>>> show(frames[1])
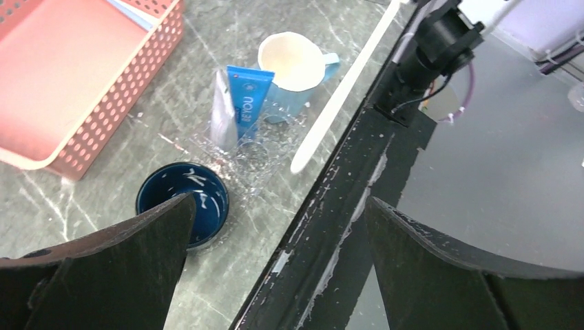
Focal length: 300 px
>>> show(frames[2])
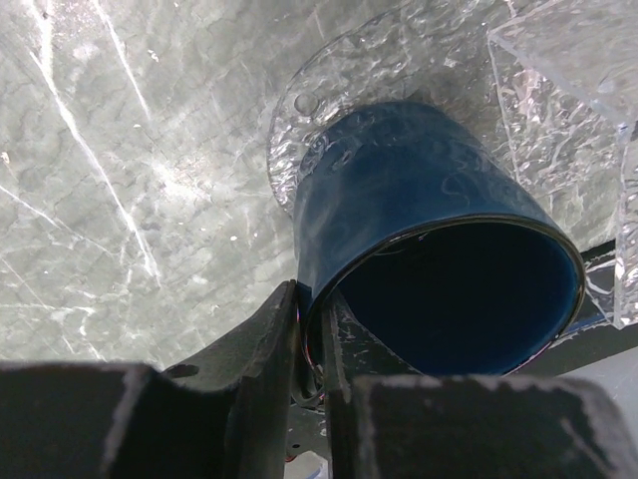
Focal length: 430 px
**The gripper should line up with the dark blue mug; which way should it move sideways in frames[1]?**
Left.

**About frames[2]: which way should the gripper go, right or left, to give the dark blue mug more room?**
Left.

